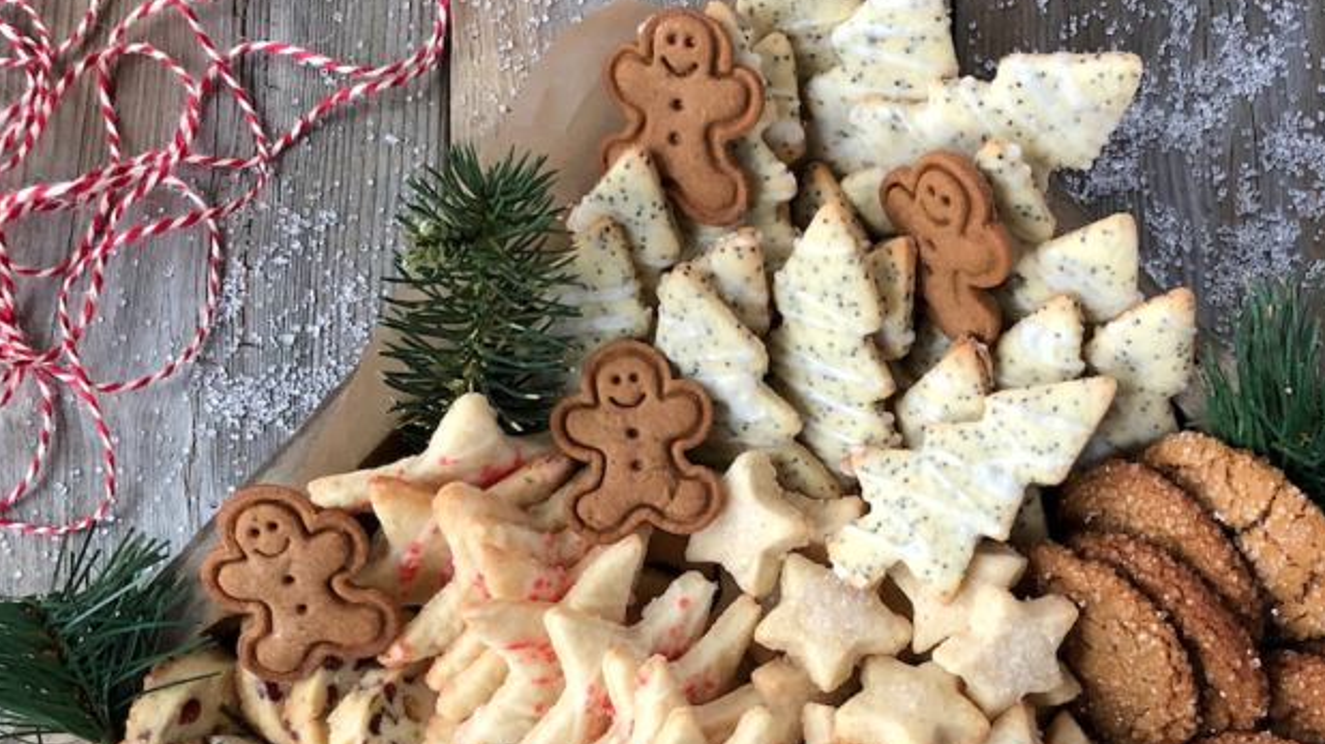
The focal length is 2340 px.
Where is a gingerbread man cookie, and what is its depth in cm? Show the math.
Position in the image: (687, 112)
Edge pixels: (657, 11), (717, 224)
Size in pixels = sqrt((717 - 657)^2 + (224 - 11)^2) = 221 px
Real size ≈ 5.8 cm
Distance from the camera = focal length * real size / size in pixels = 2340 * 5.8 / 221 = 61.4 cm
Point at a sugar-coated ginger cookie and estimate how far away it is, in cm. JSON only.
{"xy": [1124, 657], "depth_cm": 61.6}
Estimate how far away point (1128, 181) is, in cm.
70.3
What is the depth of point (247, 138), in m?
0.719
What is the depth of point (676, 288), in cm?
61.7
